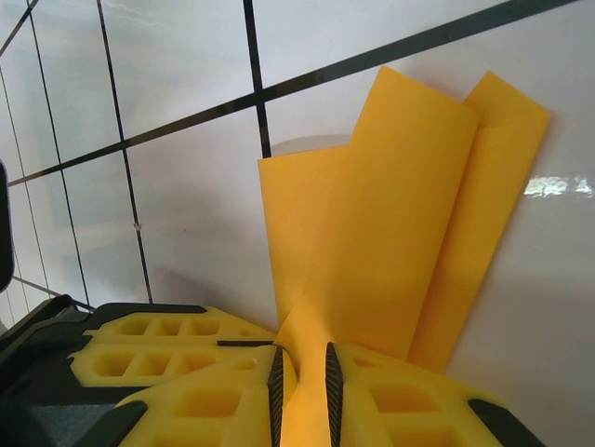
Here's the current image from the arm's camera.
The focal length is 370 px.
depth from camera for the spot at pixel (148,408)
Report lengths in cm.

Looks like 6.2 cm.

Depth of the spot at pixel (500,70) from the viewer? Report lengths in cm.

The depth is 7.1 cm.

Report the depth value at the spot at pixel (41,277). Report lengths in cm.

Approximately 33.5 cm.

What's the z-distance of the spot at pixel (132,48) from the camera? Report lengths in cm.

It's roughly 15.9 cm from the lens.

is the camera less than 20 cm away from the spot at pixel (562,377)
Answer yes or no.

Yes

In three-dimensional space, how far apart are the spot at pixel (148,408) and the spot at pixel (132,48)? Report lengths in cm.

Straight line: 15.3 cm.

